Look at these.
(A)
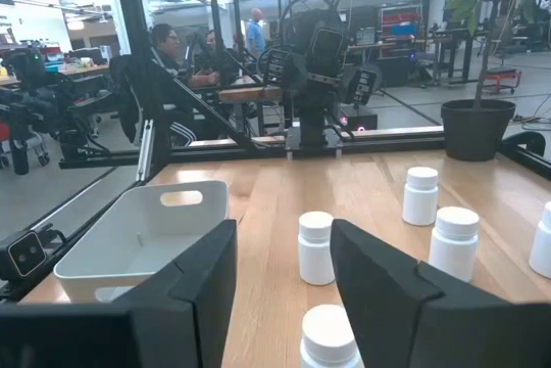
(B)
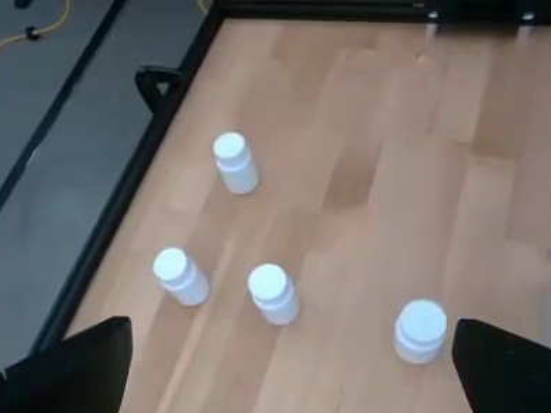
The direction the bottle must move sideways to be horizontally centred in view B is right.
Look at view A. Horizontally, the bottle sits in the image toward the right.
